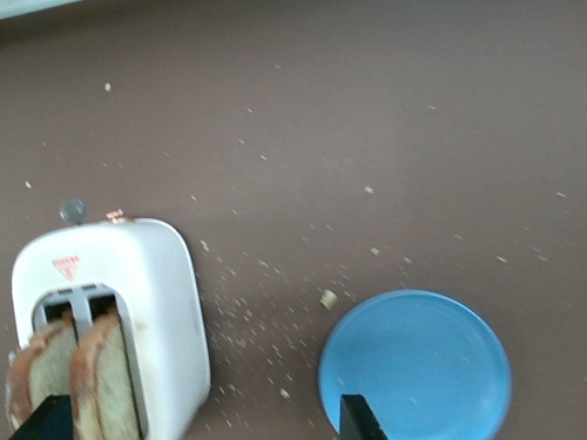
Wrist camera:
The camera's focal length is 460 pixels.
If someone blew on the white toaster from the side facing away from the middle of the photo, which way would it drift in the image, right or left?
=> right
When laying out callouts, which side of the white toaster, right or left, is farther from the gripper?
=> left
